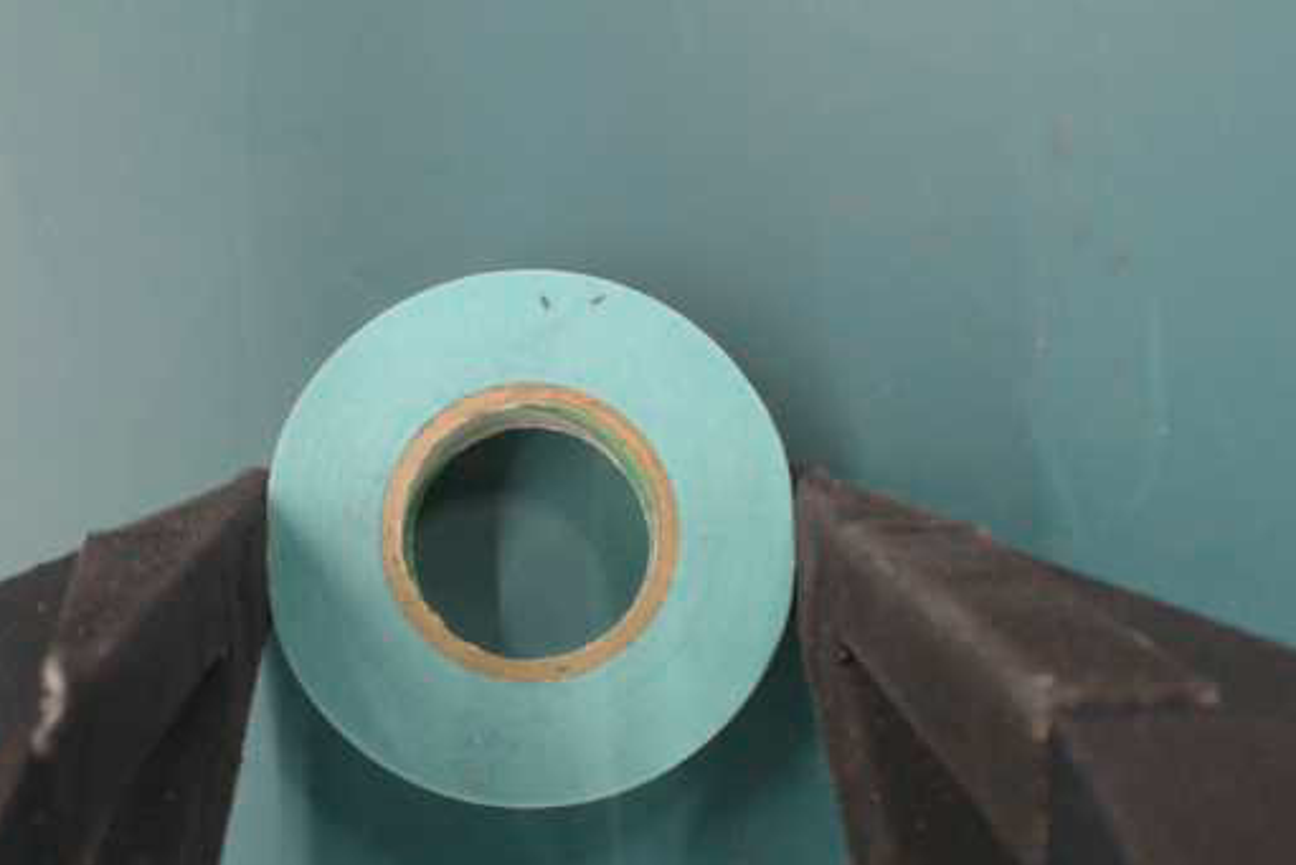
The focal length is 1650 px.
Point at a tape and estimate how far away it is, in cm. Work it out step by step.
Location: (485, 356)
Edges: (531, 272), (531, 805)
Size in the image = 805 - 272 = 533 px
True size ≈ 5.2 cm
Depth = focal length * true size / size in the image = 1650 * 5.2 / 533 = 16.1 cm
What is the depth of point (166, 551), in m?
0.12
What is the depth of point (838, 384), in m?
0.18
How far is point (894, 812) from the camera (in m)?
0.12
